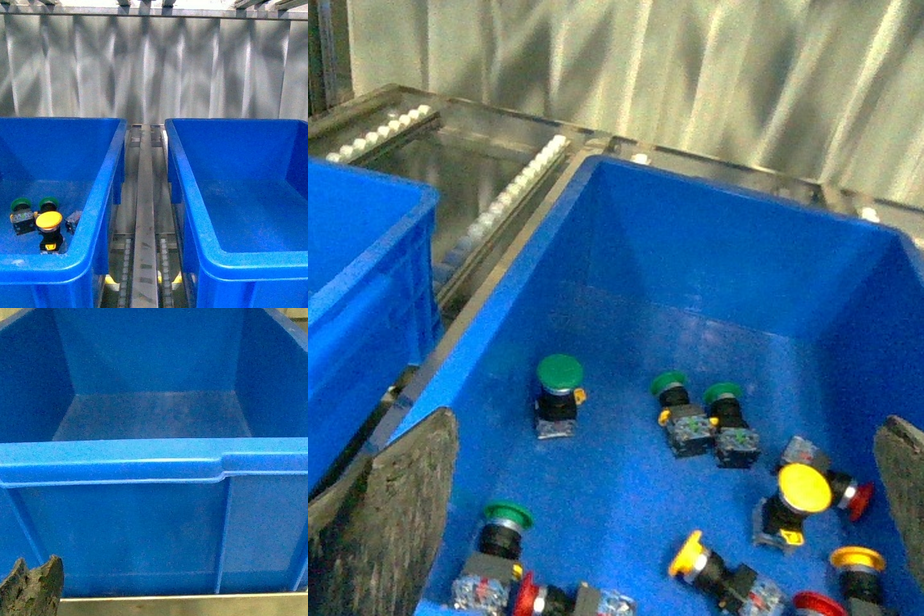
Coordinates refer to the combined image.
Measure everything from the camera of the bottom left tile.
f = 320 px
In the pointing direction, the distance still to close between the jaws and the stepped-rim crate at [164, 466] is 7 centimeters.
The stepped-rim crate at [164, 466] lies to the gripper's left.
